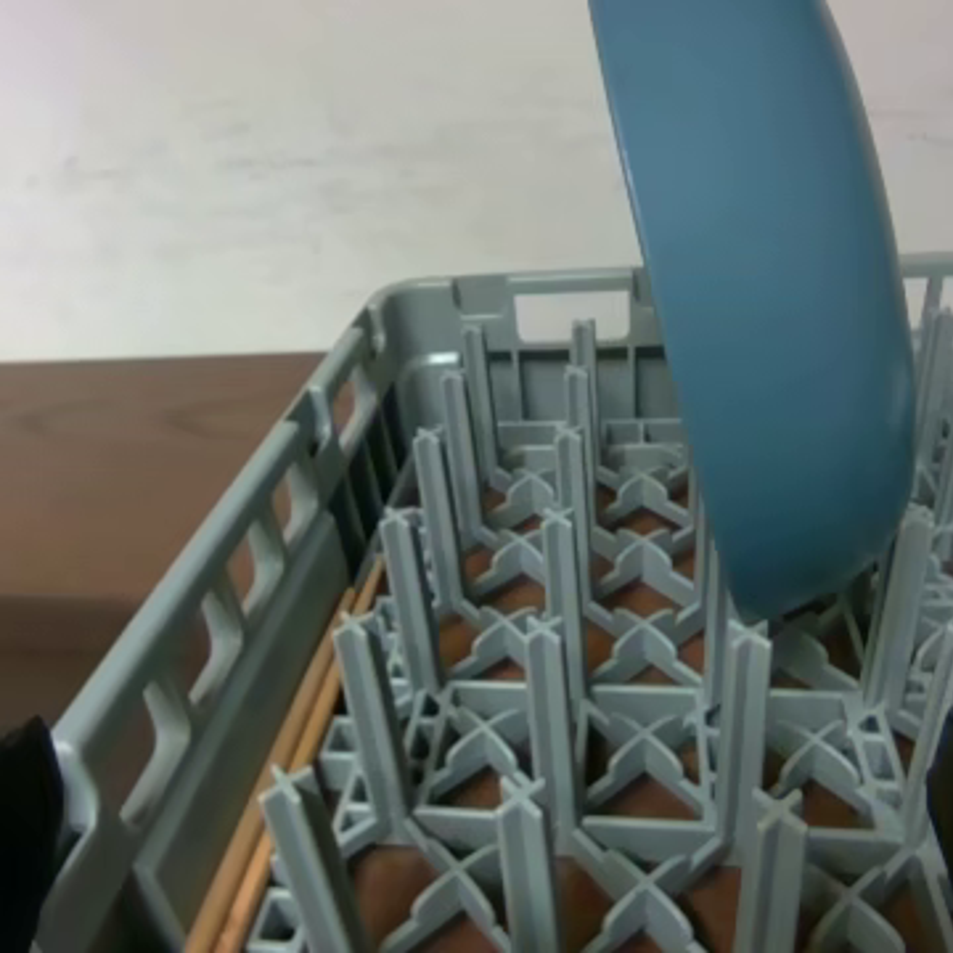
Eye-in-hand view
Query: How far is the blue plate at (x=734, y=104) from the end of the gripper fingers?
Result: The gap between the jaw tips and the blue plate at (x=734, y=104) is about 5.3 in.
